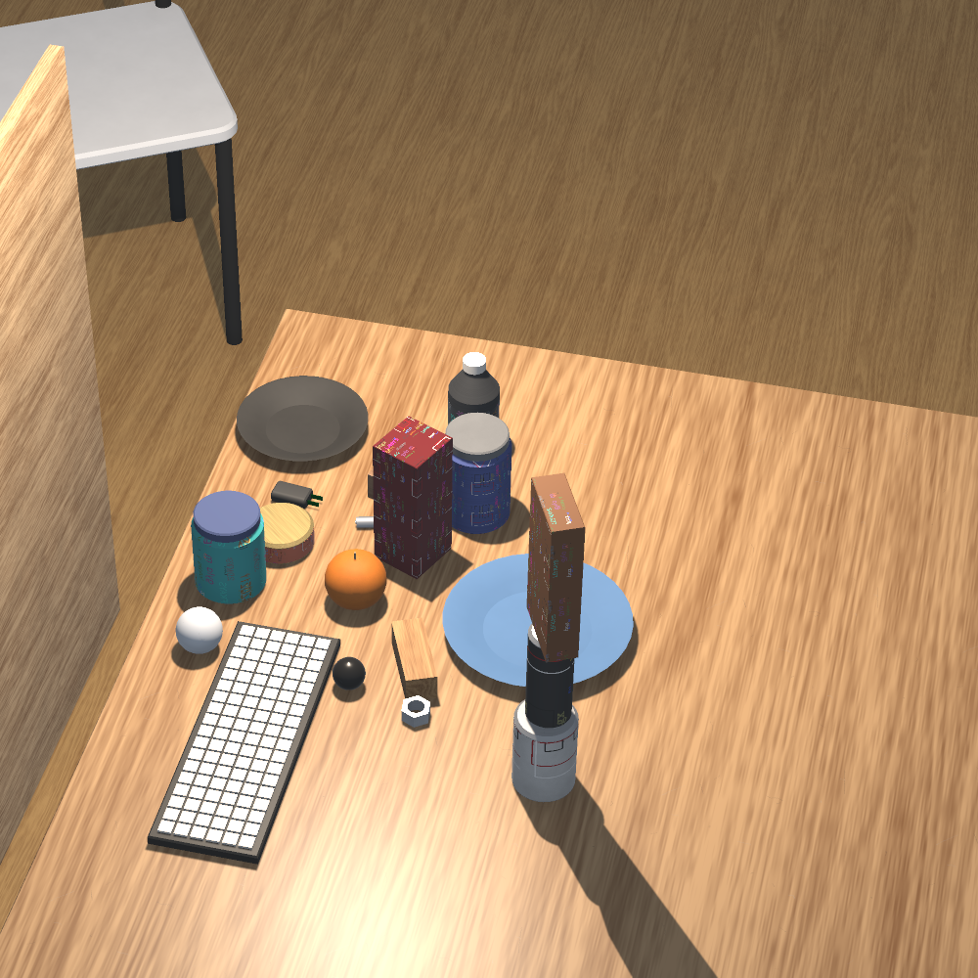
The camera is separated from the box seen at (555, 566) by 9.7 ft.
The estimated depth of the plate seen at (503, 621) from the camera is 11.2 ft.
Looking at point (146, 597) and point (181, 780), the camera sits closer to point (181, 780).
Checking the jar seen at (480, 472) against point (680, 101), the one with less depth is the jar seen at (480, 472).
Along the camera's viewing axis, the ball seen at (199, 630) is 11.0 ft out.
